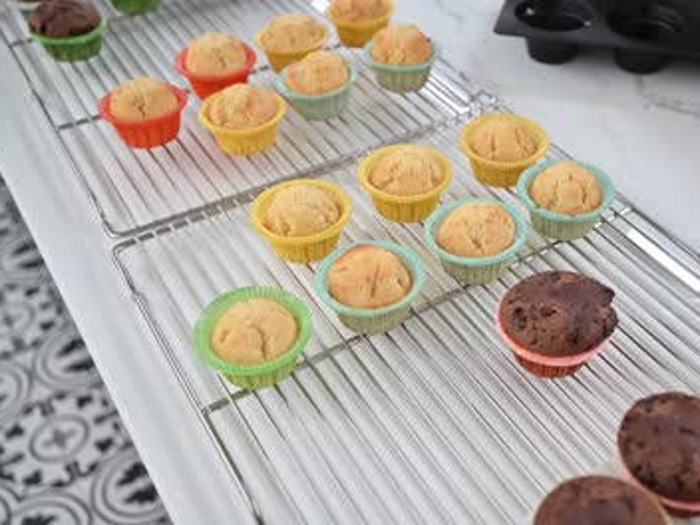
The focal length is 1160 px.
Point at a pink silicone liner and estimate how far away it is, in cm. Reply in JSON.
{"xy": [697, 504], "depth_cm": 58.5}
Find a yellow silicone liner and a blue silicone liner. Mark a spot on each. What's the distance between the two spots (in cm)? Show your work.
Yellow silicone liner: at (309, 241), depth ≈ 72.1 cm
Blue silicone liner: at (374, 315), depth ≈ 67.1 cm
Offset in the image plane ≈ 6.2 cm
Depth offset = 72.1 − 67.1 = 5.0 cm
Straight-line distance = √(offset in the image plane² + depth offset²) = √(6.2² + 5.0²) = 8.0 cm
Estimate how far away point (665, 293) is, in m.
0.724
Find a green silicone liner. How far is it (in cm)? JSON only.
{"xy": [239, 297], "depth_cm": 68.0}
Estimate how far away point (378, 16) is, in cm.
93.6
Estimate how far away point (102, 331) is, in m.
0.703
